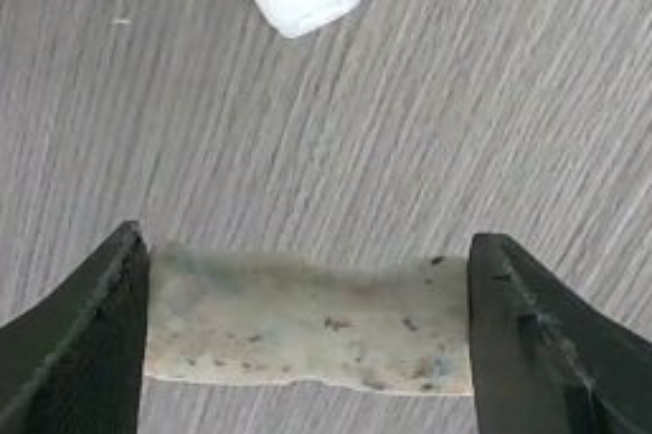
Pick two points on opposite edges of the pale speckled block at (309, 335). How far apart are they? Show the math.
True size: about 1.8 cm
Endpoints: (307, 382), (313, 265)
Size in pixels = sqrt((313 - 307)^2 + (382 - 265)^2) = 117 px
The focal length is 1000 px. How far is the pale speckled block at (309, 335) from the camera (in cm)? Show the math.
Depth = focal length * true size / size in pixels = 1000 * 1.8 / 117 = 15.4 cm
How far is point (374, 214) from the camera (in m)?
0.27
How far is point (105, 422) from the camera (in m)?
0.10
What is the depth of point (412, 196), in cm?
26.9
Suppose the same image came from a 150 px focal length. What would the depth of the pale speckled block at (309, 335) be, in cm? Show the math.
Depth = focal length * true size / size in pixels = 150 * 1.8 / 117 = 2.3 cm
